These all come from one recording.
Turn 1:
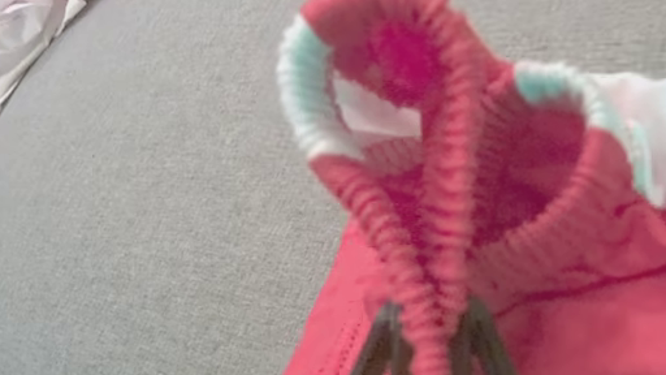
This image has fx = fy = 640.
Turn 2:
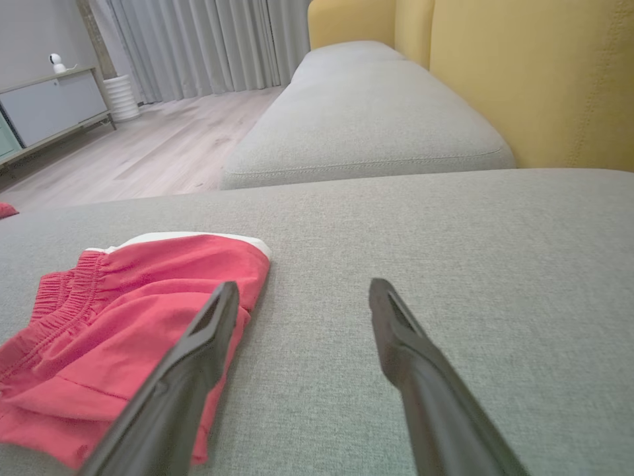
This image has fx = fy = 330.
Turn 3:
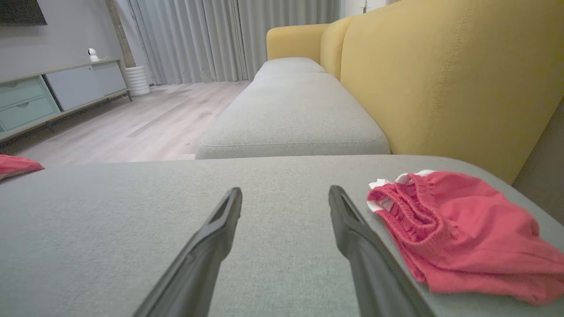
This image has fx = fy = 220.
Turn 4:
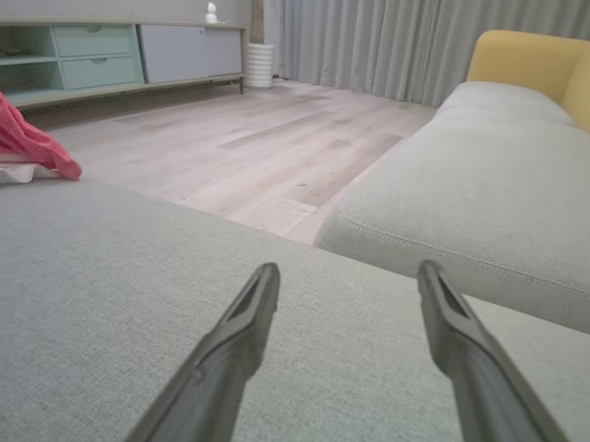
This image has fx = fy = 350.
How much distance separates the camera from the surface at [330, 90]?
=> 3.541 metres
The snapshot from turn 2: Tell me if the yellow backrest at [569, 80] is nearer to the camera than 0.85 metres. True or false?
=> true
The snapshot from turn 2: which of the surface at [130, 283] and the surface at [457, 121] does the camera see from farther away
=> the surface at [457, 121]
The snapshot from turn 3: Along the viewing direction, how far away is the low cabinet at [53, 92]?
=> 1.748 metres
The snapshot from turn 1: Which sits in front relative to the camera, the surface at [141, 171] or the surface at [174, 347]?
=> the surface at [174, 347]
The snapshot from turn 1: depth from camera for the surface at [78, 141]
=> 0.389 metres
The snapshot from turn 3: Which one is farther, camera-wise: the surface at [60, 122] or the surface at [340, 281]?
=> the surface at [60, 122]
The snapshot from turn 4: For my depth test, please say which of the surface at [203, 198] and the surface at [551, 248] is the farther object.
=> the surface at [203, 198]
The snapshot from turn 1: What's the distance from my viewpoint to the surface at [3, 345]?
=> 0.327 metres
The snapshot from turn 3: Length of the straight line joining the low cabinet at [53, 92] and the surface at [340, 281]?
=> 2.657 metres
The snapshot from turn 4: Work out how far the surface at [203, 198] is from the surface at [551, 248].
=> 1.105 metres
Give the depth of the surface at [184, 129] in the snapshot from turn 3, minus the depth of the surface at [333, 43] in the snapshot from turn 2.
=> -0.909 metres
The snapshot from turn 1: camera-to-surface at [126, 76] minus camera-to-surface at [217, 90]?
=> 0.080 metres
